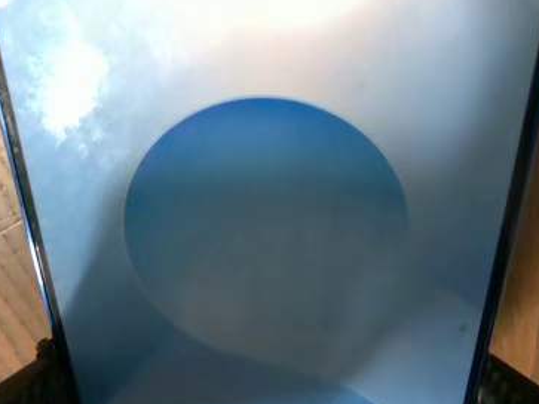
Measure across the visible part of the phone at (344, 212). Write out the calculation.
Actual size ~ 8.1 cm
Edges: (24, 212), (517, 212)
Apparent size = 517 - 24 = 493 px
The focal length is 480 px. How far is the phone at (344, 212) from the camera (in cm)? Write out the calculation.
Distance from the camera = focal length * actual size / apparent size = 480 * 8.1 / 493 = 7.9 cm
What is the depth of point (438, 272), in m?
0.08
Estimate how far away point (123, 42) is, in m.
0.07
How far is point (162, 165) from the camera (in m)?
0.08
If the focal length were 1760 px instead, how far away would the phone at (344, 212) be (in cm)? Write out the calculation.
Distance from the camera = focal length * actual size / apparent size = 1760 * 8.1 / 493 = 28.9 cm
